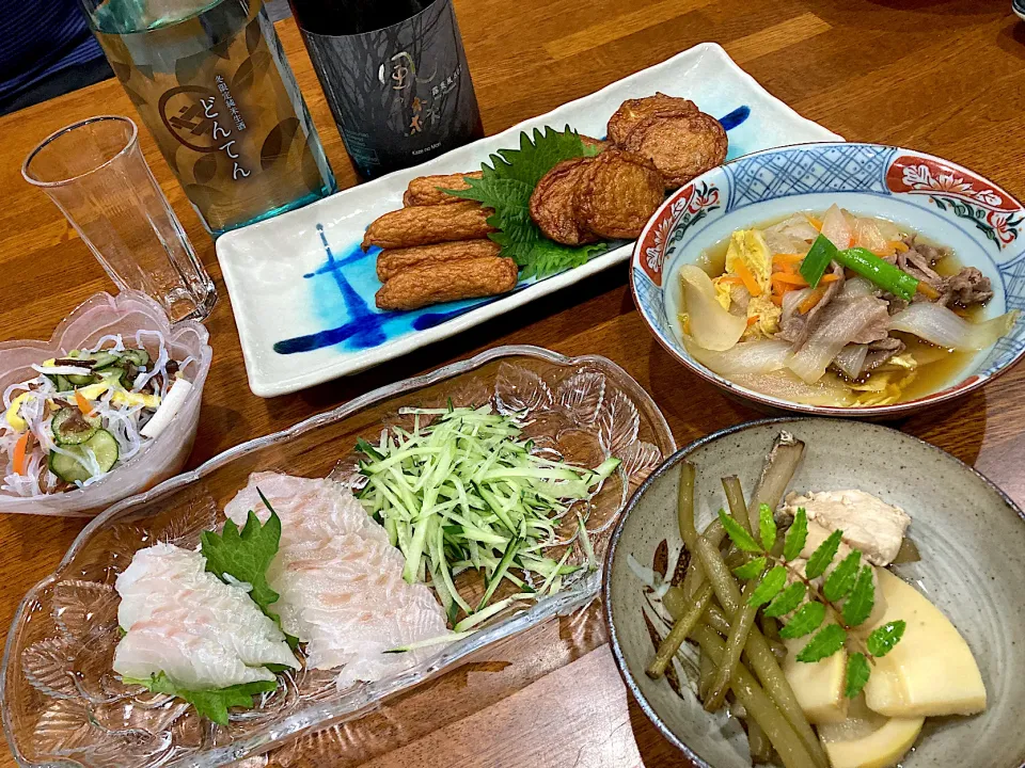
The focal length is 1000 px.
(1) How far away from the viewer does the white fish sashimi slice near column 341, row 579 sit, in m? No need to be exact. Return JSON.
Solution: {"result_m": 0.42}
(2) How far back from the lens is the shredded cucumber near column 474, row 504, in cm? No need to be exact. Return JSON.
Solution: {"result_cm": 45}
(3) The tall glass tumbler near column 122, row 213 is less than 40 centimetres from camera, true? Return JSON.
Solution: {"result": false}
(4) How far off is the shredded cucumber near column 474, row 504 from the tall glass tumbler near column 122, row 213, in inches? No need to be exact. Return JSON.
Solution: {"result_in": 11}
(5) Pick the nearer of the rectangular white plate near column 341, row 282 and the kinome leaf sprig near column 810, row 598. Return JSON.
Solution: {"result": "kinome leaf sprig"}
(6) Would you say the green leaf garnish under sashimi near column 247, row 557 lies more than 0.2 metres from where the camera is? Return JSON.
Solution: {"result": true}
